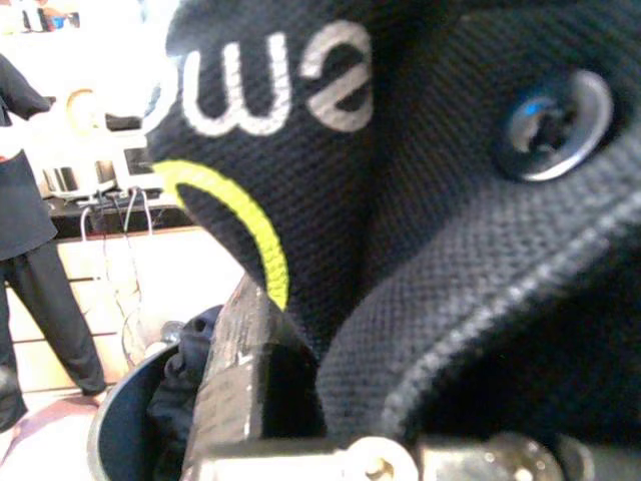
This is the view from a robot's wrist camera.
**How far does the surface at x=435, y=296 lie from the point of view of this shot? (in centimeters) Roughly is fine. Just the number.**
6

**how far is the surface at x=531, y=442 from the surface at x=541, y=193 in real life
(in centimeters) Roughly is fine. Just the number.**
4

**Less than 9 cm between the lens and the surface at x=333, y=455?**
Yes

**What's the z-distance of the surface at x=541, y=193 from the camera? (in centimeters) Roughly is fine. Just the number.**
6

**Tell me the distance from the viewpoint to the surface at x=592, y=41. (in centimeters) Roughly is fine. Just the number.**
6

